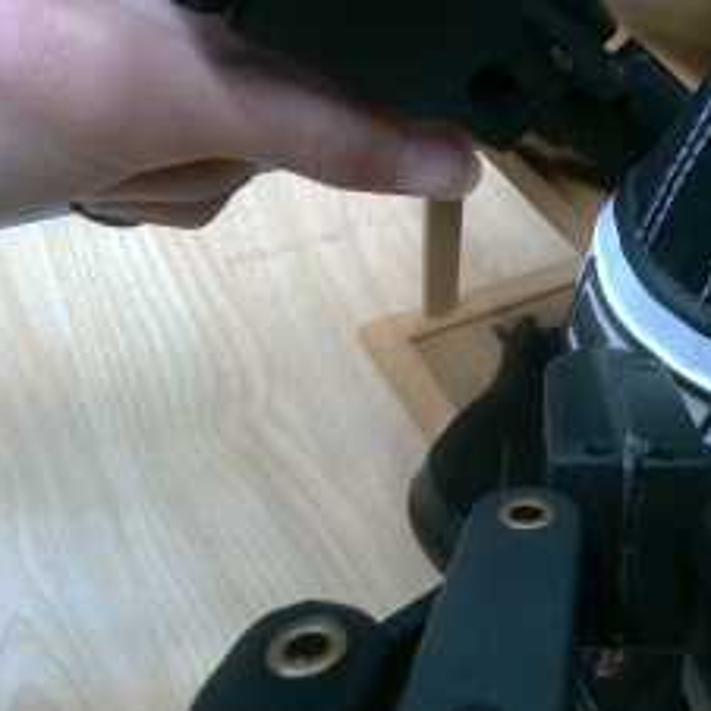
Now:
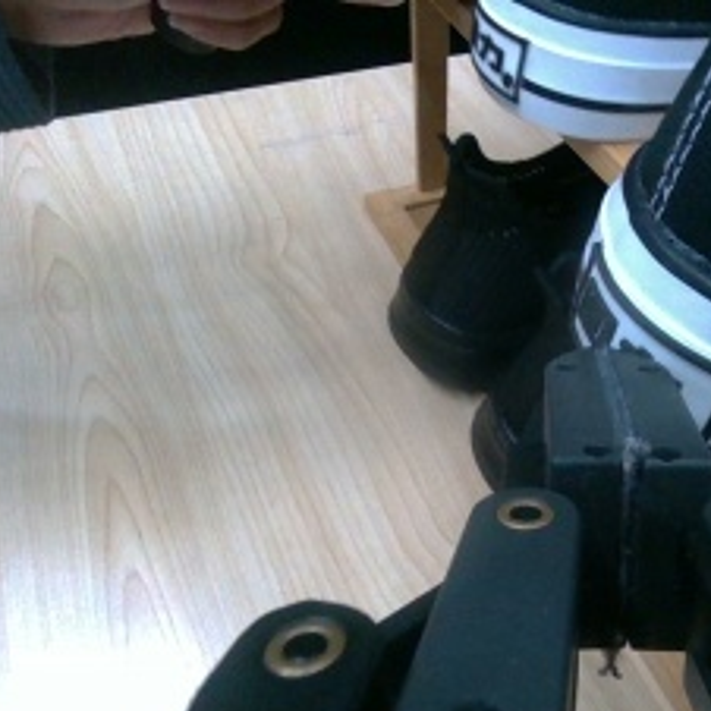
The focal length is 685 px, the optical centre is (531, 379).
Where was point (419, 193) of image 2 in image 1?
[427, 320]
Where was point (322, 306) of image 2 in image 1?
[318, 484]
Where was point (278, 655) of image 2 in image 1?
on the gripper
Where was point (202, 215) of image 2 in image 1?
[160, 361]
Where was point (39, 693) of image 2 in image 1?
out of view
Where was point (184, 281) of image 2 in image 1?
[139, 459]
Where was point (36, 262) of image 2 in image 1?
out of view
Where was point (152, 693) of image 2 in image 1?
out of view
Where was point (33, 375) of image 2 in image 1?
out of view
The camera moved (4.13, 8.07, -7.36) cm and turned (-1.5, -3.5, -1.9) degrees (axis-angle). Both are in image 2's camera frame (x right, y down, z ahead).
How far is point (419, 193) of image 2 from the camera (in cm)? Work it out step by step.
Match in image 1: (427, 320)
Lens distortion: small
Corrected for the turn = (427, 320) rotated by (1.5, 3.5, 1.9) degrees = (472, 300)
Shift in y = 300 - 193 = 107 px
Pixels from centre = 300 - 379 = -79 px
Depth = (focal length × move down - pixels from centre × move ahead) / shift = (685 × 8.07 - (-79) × (-7.36)) / 107 = (5527.95 - 581.44) / 107 = 4946.51 / 107 = 46.2 cm
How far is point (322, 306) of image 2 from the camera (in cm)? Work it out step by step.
Match in image 1: (318, 484)
Lens distortion: small
Corrected for the turn = (318, 484) rotated by (1.5, 3.5, 1.9) degrees = (361, 458)
Shift in y = 458 - 306 = 152 px
Pixels from centre = 458 - 379 = 79 px
Depth = (focal length × move down - pixels from centre × move ahead) / shift = (685 × 8.07 - 79 × (-7.36)) / 152 = (5527.95 - (-581.44)) / 152 = 6109.39 / 152 = 40.2 cm
